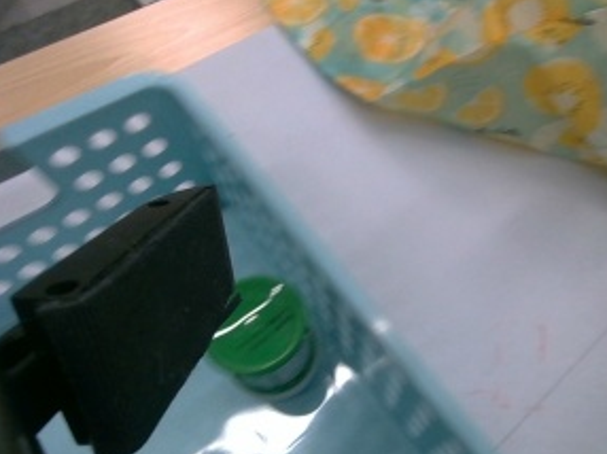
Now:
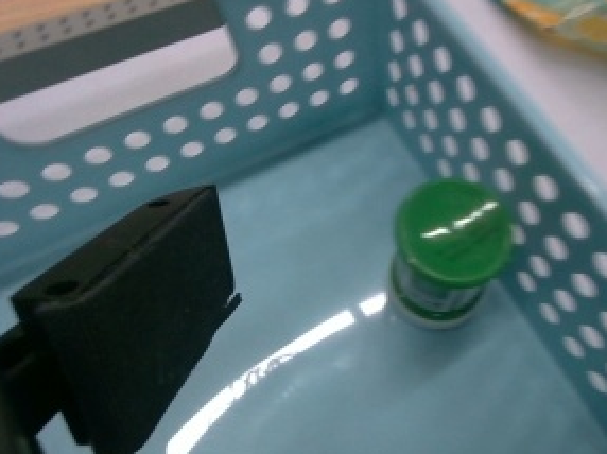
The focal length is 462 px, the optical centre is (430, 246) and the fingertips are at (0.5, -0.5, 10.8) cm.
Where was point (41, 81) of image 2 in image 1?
out of view
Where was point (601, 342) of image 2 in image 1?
[399, 393]
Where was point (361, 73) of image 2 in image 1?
[193, 176]
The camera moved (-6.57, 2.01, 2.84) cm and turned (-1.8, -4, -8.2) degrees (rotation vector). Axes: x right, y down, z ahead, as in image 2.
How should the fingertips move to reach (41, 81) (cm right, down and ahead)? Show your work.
Match in image 1: out of view, so can't triangulate
Estimated depth: about 15.0 cm
Right of the camera: about -12.8 cm
Down from the camera: about -5.4 cm
Offset = (right, down, depth) - fingertips = (-12.8, -5.4, 15.0) - (0.5, -0.5, 10.8) = (-13.3, -4.9, 4.2) cm
Would closing now pinch that exact spot? no
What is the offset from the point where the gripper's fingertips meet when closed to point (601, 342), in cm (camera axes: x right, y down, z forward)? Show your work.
Match in image 1: (399, 393)
Lens distortion: small
With the camera's turn undone = (399, 393) rotated by (1.8, 4, 8.2) degrees = (412, 373)
Disparity in x = 412 - 601 = -189 px
Pixels from centre = 412 - 430 = -18 px
Depth = (focal length * move right - pixels from centre * move ahead) / disparity = (462 * (-6.57) - (-18) * 2.84) / (-189) = (-3035.34 - (-51.12)) / (-189) = -2984.22 / (-189) = 15.8 cm
Right of the camera = (x - centre x) * depth / focal length = (601 - 430) * 15.8 / 462 = 5.8 cm
Down from the camera = (y - centre y) * depth / focal length = (342 - 246) * 15.8 / 462 = 3.3 cm
Offset = (right, down, depth) - fingertips = (5.8, 3.3, 15.8) - (0.5, -0.5, 10.8) = (5.3, 3.8, 5.0) cm
Would closing now pinch that exact spot? no
